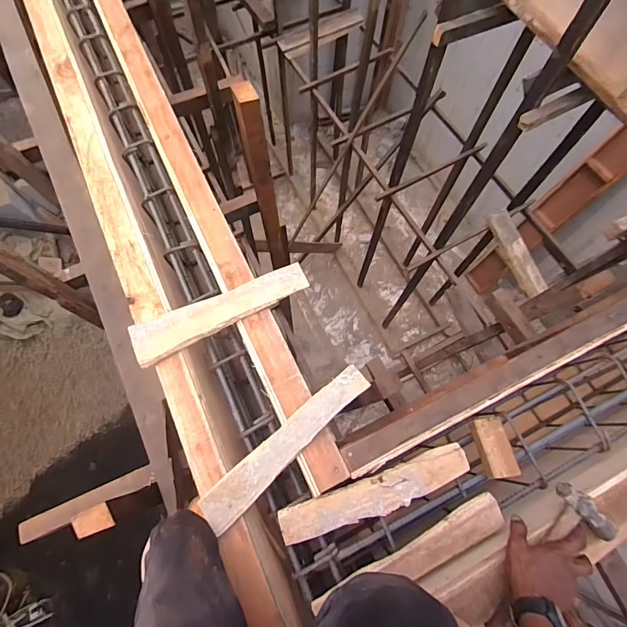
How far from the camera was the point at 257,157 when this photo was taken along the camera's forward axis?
1013 mm

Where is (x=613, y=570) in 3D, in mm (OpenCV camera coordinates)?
(1384, 1185, 1677)

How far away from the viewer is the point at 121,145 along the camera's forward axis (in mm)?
914

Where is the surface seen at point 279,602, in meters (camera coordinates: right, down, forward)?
(-0.052, 0.439, 0.552)

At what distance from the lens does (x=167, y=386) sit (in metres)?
0.663

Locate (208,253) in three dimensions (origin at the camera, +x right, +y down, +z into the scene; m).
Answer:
(-0.219, -0.124, 0.754)

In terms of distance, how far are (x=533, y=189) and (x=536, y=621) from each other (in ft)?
8.159

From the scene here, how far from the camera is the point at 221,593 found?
18.75 inches

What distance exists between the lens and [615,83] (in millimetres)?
1277

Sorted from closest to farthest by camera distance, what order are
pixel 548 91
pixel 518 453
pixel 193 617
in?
1. pixel 193 617
2. pixel 518 453
3. pixel 548 91

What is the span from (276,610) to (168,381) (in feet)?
1.321

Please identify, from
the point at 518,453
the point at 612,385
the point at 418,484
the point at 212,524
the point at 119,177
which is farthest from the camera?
the point at 612,385

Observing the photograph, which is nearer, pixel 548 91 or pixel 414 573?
pixel 414 573

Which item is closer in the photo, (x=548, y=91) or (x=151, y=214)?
(x=151, y=214)

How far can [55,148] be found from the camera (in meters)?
1.293

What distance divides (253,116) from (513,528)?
1.003m

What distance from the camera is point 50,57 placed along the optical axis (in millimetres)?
924

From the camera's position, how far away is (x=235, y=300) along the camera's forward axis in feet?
2.305

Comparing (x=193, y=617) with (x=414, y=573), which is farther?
(x=414, y=573)

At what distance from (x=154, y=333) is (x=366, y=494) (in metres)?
0.475

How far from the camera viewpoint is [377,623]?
26.5 centimetres

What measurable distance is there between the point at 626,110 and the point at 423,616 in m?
1.737

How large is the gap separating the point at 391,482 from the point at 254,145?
87.2 cm
